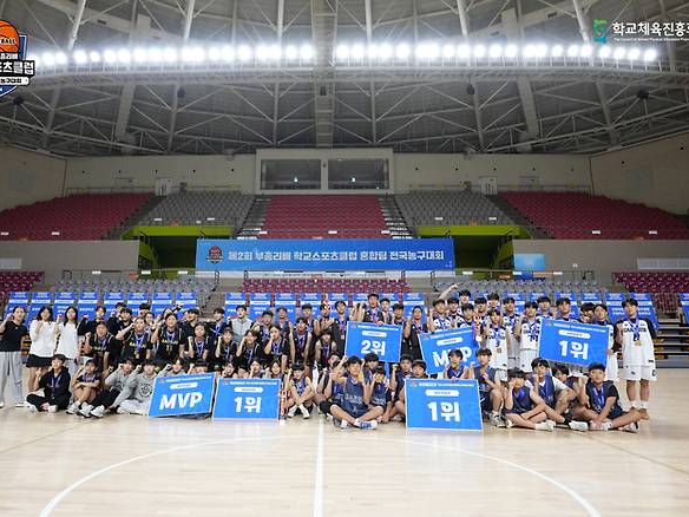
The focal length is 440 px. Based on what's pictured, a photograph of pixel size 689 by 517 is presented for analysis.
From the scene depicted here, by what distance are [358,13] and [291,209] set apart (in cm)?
1122

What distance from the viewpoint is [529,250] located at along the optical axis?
22.3m

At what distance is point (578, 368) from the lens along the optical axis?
8.27 m

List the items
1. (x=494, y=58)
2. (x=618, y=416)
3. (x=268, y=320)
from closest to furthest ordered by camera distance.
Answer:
(x=618, y=416), (x=268, y=320), (x=494, y=58)

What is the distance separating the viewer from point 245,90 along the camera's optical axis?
81.7 ft

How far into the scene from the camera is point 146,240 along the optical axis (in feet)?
83.3

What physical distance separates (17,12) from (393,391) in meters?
23.1

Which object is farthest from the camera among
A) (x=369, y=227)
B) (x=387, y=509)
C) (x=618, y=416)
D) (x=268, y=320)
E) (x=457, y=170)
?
(x=457, y=170)

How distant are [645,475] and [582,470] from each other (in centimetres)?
57

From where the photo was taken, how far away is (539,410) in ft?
22.5

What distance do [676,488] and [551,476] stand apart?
1.02 metres

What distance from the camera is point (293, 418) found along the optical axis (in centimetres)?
743

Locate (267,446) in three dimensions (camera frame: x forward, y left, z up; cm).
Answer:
(544, 96, -233)

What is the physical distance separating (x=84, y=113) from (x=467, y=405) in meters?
27.1

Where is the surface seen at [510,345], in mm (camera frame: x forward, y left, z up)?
(8380, -3094, -1624)

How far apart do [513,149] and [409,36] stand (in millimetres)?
11558

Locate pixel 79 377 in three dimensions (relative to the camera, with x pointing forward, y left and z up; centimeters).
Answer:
(776, 476, -213)

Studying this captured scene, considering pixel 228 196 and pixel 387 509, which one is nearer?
pixel 387 509

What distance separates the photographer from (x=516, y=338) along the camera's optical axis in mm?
8258

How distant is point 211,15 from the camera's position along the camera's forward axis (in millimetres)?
21069

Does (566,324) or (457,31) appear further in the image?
(457,31)

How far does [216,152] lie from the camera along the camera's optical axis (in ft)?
99.4

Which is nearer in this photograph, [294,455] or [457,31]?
[294,455]
